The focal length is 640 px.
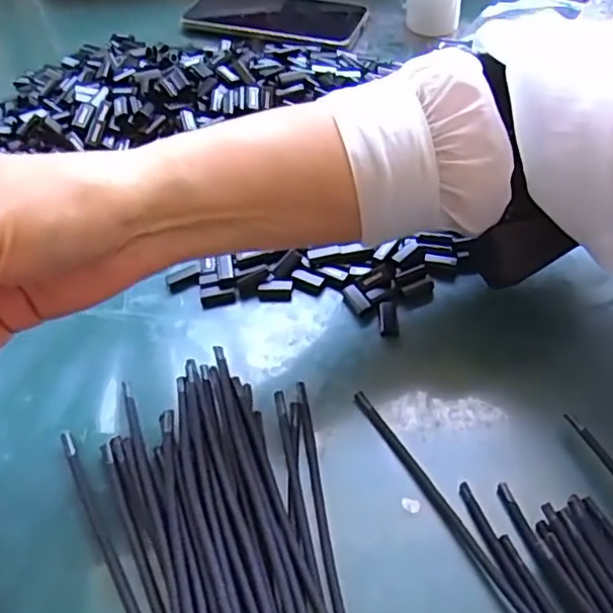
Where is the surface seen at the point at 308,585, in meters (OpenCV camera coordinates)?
(0.002, 0.106, 0.271)

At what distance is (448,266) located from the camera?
0.37 meters

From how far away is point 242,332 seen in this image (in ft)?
1.17

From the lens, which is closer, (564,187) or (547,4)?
(564,187)

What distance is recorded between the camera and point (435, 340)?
35.3 centimetres

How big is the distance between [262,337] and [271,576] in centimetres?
12.1

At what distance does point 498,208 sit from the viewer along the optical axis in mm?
292

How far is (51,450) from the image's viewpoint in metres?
0.32

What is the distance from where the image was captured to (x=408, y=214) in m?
0.30

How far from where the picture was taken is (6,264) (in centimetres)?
22.9

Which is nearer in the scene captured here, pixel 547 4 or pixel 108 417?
pixel 108 417

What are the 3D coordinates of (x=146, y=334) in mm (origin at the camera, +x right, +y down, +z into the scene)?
(-85, 12, 365)

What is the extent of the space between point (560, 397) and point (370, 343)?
0.366 ft

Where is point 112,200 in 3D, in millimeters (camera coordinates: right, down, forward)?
(-70, -40, 237)

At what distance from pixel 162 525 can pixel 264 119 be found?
0.18 meters

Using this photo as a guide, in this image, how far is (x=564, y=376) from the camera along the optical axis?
35.7 cm

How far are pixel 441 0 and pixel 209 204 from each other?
0.38 metres

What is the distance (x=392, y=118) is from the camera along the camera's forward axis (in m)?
0.28

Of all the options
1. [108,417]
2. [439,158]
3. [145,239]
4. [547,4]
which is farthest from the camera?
[547,4]

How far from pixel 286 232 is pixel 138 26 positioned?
46.4 cm

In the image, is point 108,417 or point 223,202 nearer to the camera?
point 223,202

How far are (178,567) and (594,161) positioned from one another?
0.24 m

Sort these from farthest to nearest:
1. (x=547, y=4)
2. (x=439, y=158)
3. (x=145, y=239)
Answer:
(x=547, y=4) → (x=439, y=158) → (x=145, y=239)
